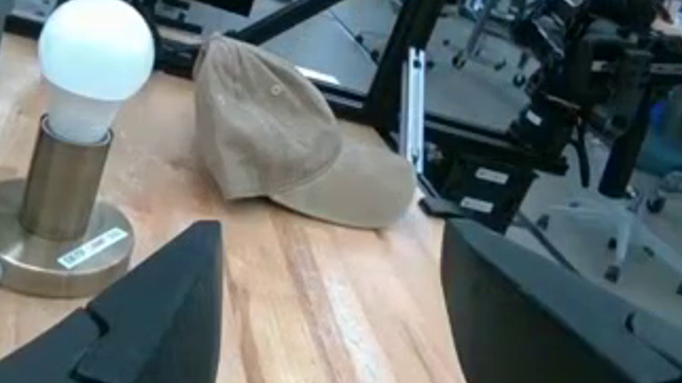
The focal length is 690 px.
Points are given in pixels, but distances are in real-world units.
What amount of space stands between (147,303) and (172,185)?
0.450m

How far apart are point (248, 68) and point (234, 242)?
155 millimetres

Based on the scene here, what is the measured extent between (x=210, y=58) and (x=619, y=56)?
1.559 feet

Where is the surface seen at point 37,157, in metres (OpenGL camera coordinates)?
(-0.161, 0.017, -0.347)

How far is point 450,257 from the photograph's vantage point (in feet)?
0.346

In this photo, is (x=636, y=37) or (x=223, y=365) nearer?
(x=223, y=365)

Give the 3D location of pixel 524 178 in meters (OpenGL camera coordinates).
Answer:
(0.239, 0.019, -0.941)

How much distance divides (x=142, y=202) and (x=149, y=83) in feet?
0.795

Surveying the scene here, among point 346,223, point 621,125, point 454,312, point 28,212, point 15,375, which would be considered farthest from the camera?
point 621,125

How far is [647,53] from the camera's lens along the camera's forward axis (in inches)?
29.55

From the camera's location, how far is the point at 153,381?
0.067 m

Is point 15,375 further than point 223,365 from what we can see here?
No

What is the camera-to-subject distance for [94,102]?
0.325 meters

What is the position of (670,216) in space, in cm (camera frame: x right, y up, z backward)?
(200.7, -14.3, -448.0)

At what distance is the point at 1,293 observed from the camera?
33.6 cm

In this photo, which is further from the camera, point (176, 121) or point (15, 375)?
point (176, 121)

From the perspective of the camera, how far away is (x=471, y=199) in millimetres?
933

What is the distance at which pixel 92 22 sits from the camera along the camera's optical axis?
317 mm

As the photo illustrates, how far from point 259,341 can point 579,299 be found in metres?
0.325

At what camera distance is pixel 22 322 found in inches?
12.83

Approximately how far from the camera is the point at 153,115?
618 mm

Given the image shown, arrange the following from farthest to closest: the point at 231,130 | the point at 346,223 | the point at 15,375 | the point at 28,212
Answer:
the point at 346,223 → the point at 231,130 → the point at 28,212 → the point at 15,375

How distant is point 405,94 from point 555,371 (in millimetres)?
747
